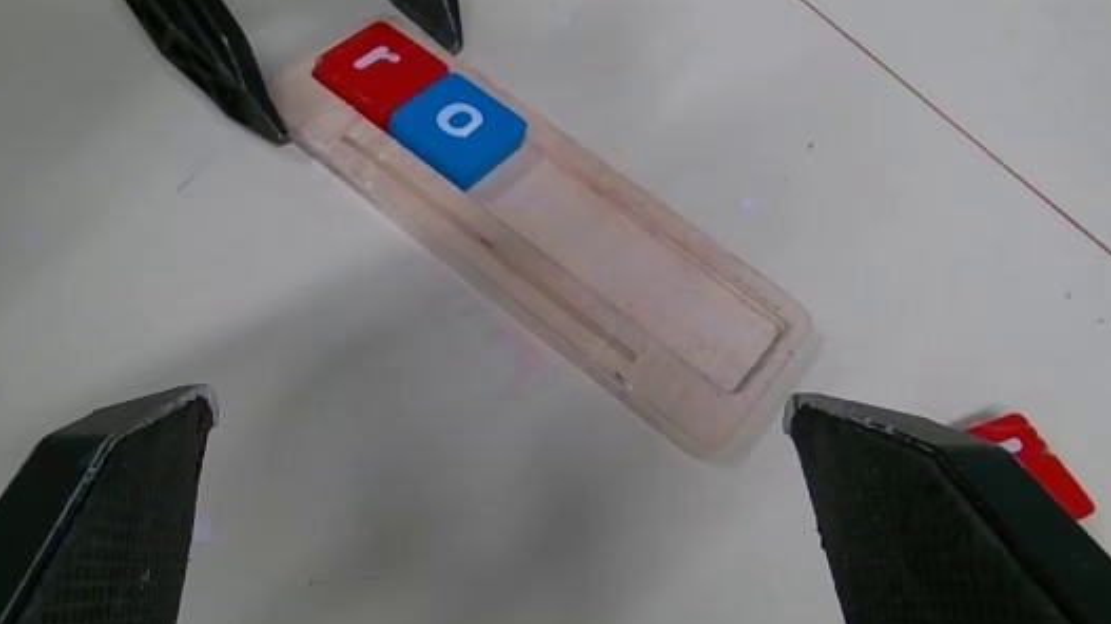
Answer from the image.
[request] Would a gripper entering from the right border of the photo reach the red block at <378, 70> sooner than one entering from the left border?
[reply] no
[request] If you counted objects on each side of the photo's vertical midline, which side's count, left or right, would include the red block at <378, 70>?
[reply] left
